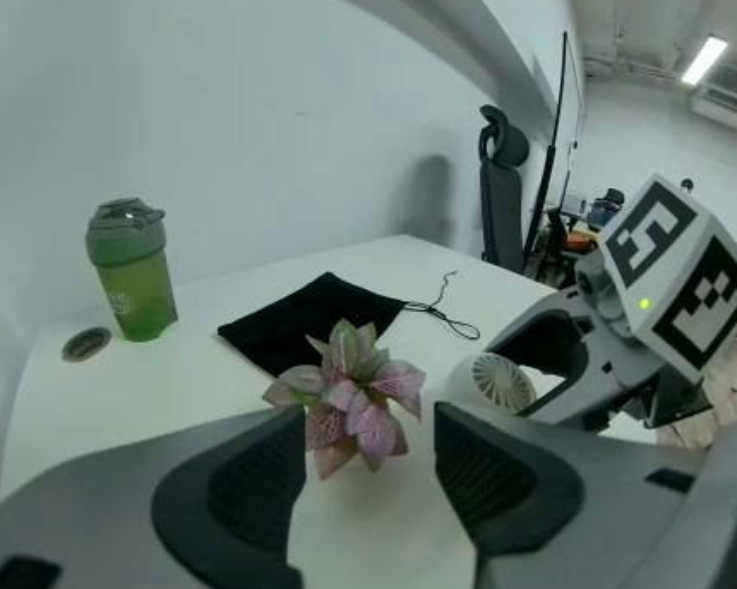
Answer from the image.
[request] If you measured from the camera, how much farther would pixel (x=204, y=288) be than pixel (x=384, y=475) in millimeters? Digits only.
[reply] 208
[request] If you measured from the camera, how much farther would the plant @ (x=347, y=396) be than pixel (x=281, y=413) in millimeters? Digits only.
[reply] 48
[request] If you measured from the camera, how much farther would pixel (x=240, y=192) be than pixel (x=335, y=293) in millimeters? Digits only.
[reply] 72
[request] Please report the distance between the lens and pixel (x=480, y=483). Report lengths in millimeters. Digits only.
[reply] 67
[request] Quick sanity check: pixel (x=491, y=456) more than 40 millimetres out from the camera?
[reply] Yes.
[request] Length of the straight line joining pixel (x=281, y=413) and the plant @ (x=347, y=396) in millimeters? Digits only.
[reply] 53
